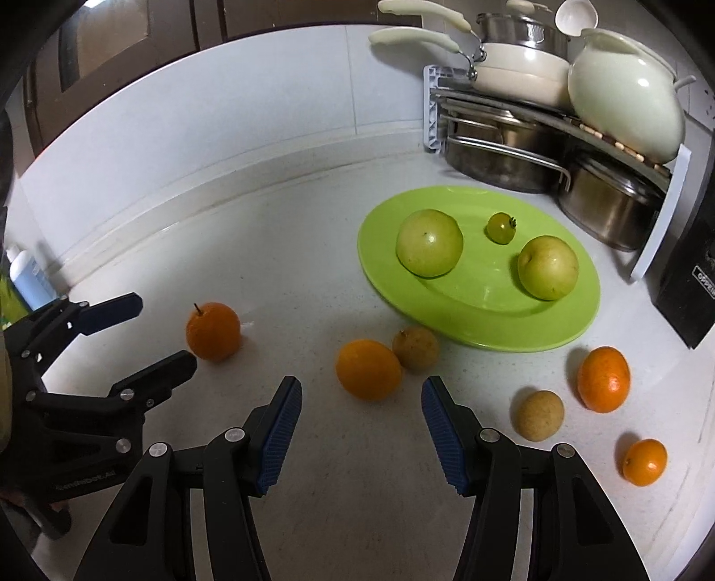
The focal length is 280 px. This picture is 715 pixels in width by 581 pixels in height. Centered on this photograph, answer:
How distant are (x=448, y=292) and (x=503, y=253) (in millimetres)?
80

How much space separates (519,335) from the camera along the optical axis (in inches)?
5.95

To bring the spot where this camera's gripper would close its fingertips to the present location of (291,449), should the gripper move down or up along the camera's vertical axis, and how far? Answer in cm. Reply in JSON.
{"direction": "down", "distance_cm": 4.2}

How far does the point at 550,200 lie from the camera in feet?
1.014

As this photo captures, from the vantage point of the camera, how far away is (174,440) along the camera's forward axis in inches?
5.31

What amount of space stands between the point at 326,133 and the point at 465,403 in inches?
16.25

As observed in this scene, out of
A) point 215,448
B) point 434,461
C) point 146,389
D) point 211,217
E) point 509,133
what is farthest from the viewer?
point 211,217

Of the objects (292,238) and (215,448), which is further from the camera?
(292,238)

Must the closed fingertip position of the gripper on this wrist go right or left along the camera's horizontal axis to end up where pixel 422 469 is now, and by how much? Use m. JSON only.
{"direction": "right", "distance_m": 0.030}

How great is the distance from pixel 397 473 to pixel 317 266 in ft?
0.570

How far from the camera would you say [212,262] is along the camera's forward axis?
0.257m

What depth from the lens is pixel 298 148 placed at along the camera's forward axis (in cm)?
36.2

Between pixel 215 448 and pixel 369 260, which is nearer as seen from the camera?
pixel 215 448

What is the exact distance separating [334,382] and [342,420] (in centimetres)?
2.5

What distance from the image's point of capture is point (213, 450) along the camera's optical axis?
64mm

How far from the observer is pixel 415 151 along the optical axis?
43.1cm

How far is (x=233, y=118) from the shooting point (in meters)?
0.291

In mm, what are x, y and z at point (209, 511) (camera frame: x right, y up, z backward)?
(-35, -46, -43)

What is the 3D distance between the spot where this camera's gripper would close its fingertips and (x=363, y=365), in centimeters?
1.1

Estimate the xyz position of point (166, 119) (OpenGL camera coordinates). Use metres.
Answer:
(-0.271, 0.261, -0.242)

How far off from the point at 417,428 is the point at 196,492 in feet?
0.450

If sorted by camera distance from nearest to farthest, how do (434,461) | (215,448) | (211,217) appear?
(215,448) → (434,461) → (211,217)

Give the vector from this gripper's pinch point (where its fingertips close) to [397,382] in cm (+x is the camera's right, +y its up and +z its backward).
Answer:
(1.8, -0.2, -1.0)

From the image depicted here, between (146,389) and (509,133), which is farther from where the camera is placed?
(509,133)

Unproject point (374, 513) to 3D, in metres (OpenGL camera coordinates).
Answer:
(0.007, -0.102, -0.109)

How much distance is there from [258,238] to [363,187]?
152mm

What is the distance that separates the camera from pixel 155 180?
0.963ft
